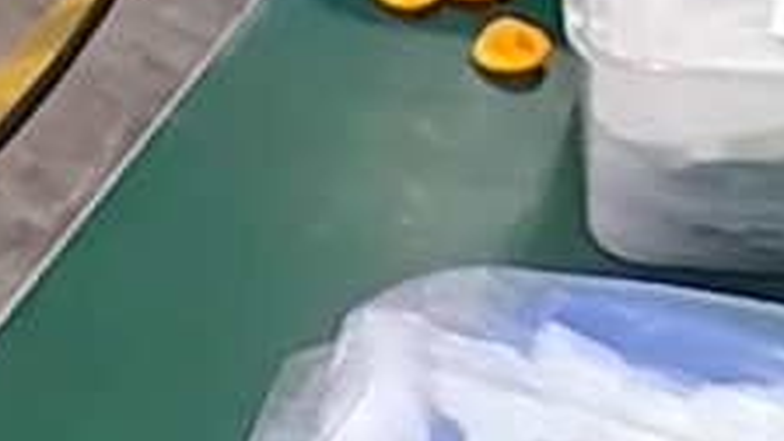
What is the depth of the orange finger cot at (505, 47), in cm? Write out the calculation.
Edge pixels: (468, 51), (552, 50)
Actual size ≈ 2.3 cm
Size in pixels = sqrt((552 - 468)^2 + (51 - 50)^2) = 84 px
Focal length ≈ 1960 px
Distance from the camera = focal length * actual size / size in pixels = 1960 * 2.3 / 84 = 53.7 cm
